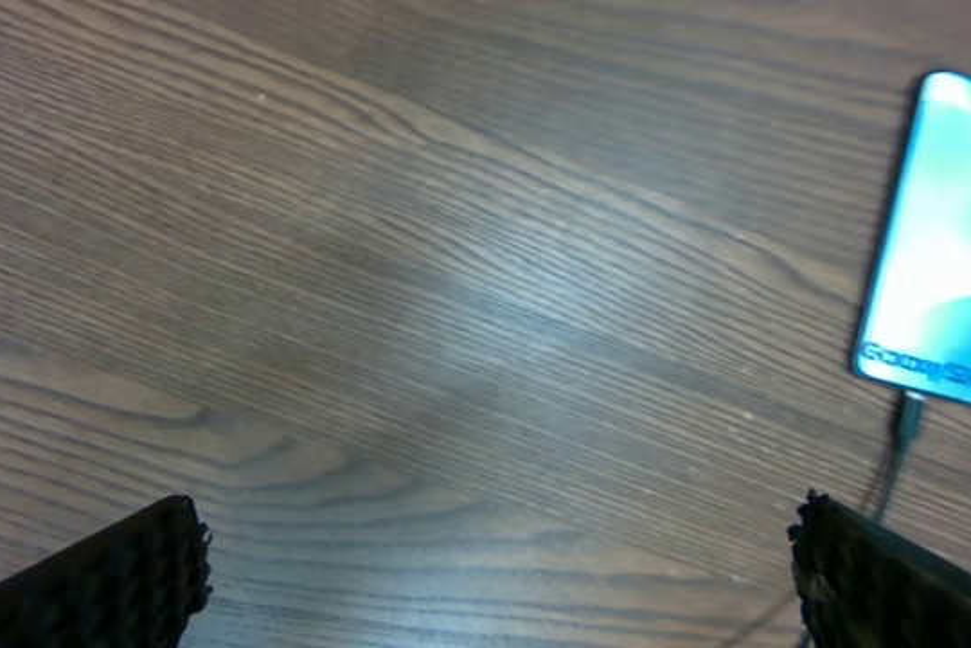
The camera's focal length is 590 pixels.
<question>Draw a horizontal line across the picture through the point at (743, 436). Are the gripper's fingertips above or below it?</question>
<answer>Below</answer>
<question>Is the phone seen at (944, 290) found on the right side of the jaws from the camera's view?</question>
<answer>Yes</answer>
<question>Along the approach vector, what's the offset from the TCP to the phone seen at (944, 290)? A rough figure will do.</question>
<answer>20 cm</answer>
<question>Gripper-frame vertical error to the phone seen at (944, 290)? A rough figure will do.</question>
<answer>Down 4 cm</answer>
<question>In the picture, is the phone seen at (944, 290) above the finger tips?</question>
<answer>Yes</answer>
